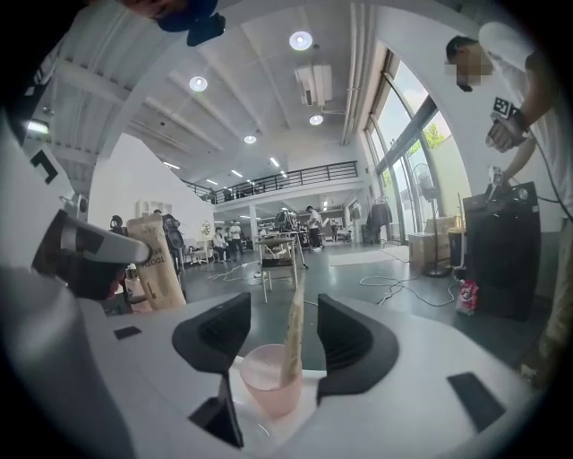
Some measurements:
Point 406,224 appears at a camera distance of 10 ft.
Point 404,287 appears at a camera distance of 4 ft.
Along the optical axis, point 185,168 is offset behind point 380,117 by 13 ft.
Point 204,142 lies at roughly 18 ft from the camera.
